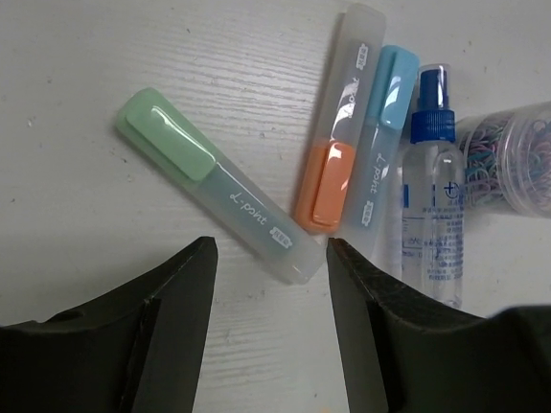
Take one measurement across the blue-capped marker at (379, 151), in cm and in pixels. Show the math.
True size ≈ 2.1 cm
Opposite edges: (358, 146), (396, 155)
Size in the image = sqrt((396 - 358)^2 + (155 - 146)^2) = 39 px
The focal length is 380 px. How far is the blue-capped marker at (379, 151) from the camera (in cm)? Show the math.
Distance from the camera = focal length * true size / size in the image = 380 * 2.1 / 39 = 20.5 cm
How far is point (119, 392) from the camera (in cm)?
6.5
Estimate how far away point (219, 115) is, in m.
0.180
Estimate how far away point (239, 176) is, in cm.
17.3
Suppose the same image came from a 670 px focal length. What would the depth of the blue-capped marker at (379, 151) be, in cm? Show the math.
Distance from the camera = focal length * true size / size in the image = 670 * 2.1 / 39 = 36.1 cm
